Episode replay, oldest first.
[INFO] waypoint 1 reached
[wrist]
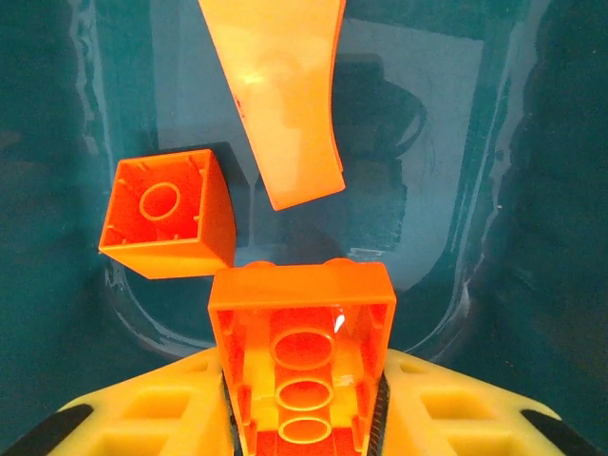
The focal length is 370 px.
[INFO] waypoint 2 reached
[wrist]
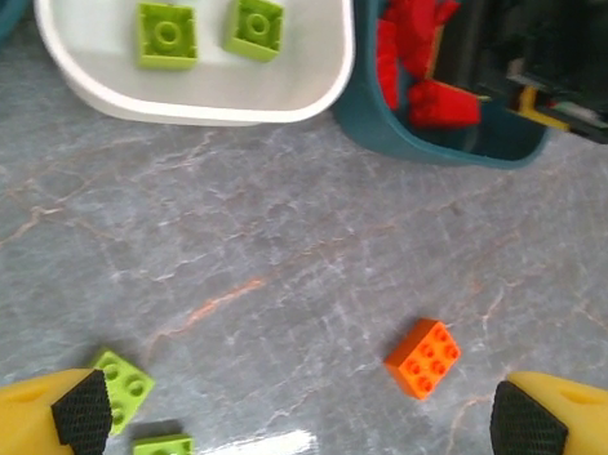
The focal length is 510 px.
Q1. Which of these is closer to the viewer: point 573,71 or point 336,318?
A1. point 573,71

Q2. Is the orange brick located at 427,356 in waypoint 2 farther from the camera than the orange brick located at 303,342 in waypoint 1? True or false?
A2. true

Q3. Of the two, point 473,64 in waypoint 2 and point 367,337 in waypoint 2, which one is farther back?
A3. point 367,337 in waypoint 2

